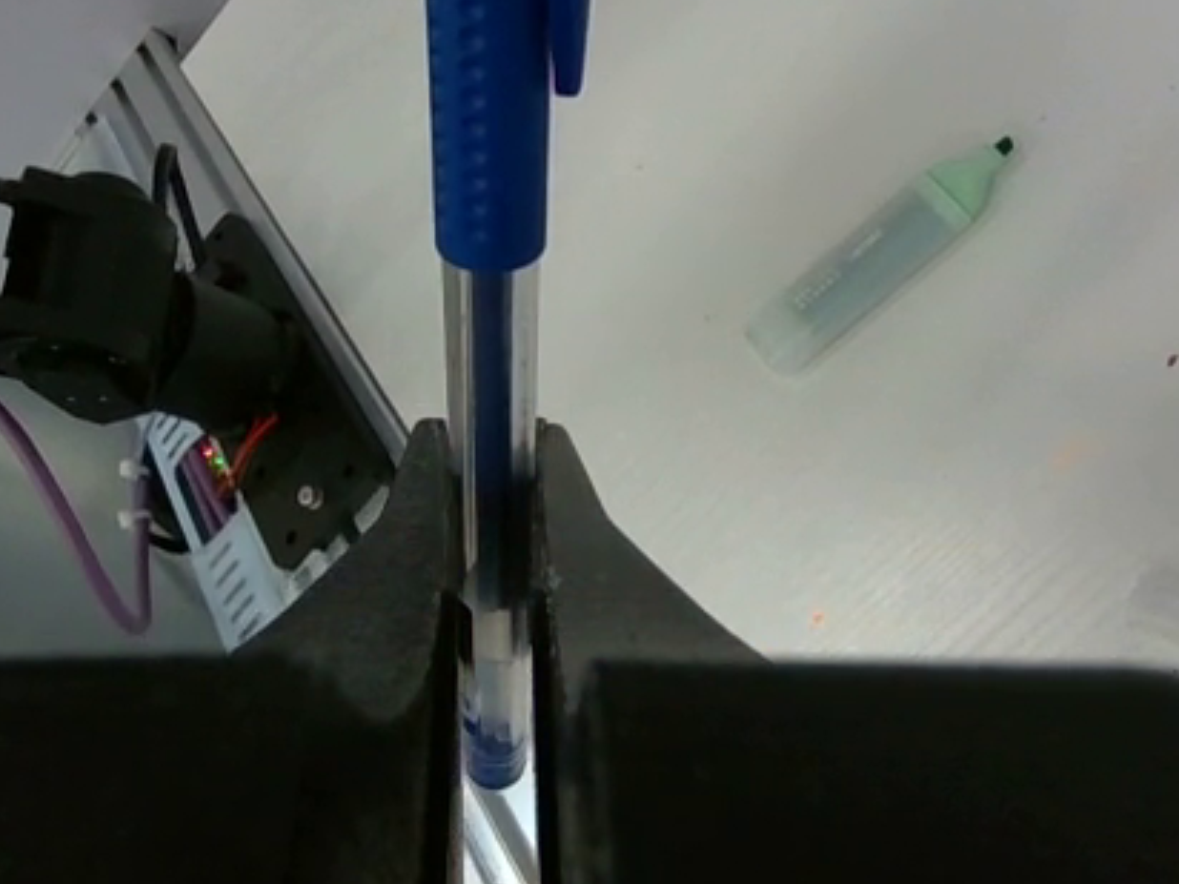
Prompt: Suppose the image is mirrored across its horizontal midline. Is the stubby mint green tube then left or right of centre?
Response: right

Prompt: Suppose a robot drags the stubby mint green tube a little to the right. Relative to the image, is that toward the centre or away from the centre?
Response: away from the centre

